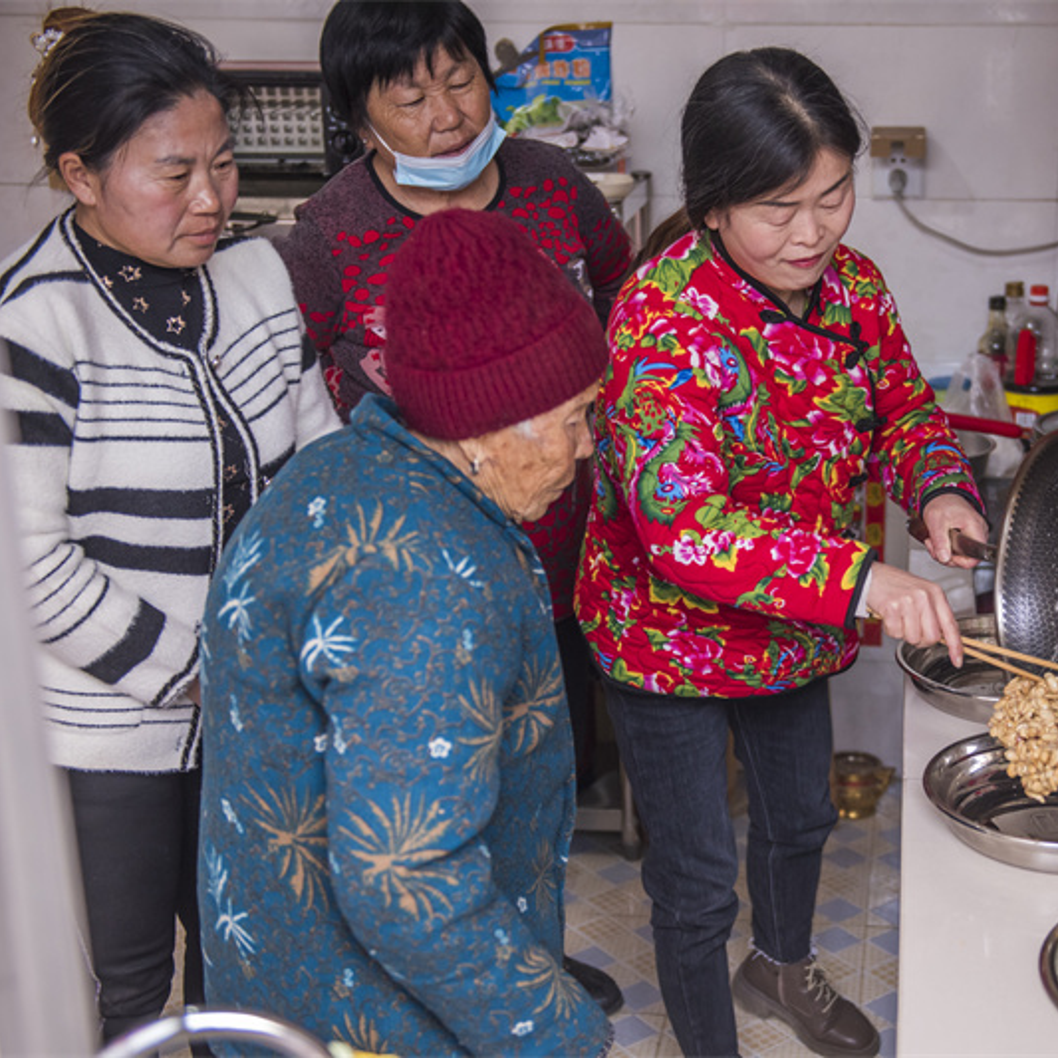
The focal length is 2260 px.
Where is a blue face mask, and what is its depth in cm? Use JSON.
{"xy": [447, 163], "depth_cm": 257.4}
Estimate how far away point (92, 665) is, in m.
2.196
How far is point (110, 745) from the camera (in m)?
2.224
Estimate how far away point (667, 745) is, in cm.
247.4
